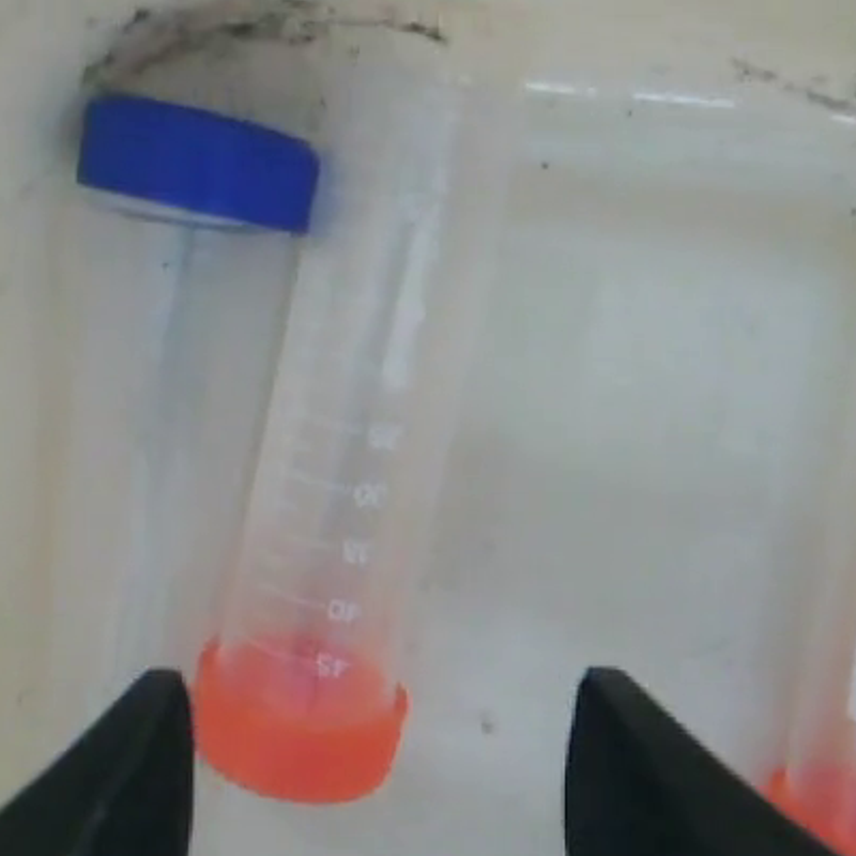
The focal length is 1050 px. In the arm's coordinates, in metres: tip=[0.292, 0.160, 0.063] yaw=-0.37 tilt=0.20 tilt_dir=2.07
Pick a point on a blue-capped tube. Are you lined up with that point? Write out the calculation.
Blue-capped tube: at (200, 165)
Going straight down, the gripper lands at: (432, 583)
Error right in the image ≈ -0.031 m
Error up in the image ≈ 0.065 m
Image right, in the arm's axes = (cos(yaw), sin(yaw)) = (cos(-0.37), sin(-0.37)) = (0.932, -0.362)
Image up, in the arm's axes = (-sin(yaw), cos(yaw)) = (0.362, 0.932)
Move = error right · image right + error up · image up = -0.031 · (0.932, -0.362) + 0.065 · (0.362, 0.932) = (-0.005, 0.072) m
Goal = tip + move = (0.292, 0.160) + (-0.005, 0.072) = (0.287, 0.232) m
Distance to move = √((-0.005)² + 0.072²) = 0.072 m
Lined up (within 0.02 m)? 0.072 ≥ 0.02, so no
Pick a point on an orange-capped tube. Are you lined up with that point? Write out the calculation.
Orange-capped tube: at (302, 737)
Going straight down, the gripper lands at: (432, 583)
Error right in the image ≈ -0.017 m
Error up in the image ≈ -0.016 m
Image right, in the arm's axes = (cos(yaw), sin(yaw)) = (cos(-0.37), sin(-0.37)) = (0.932, -0.362)
Image up, in the arm's axes = (-sin(yaw), cos(yaw)) = (0.362, 0.932)
Move = error right · image right + error up · image up = -0.017 · (0.932, -0.362) + (-0.016) · (0.362, 0.932) = (-0.022, -0.009) m
Goal = tip + move = (0.292, 0.160) + (-0.022, -0.009) = (0.270, 0.151) m
Distance to move = √((-0.022)² + (-0.009)²) = 0.024 m
Lined up (within 0.02 m)? 0.024 ≥ 0.02, so no
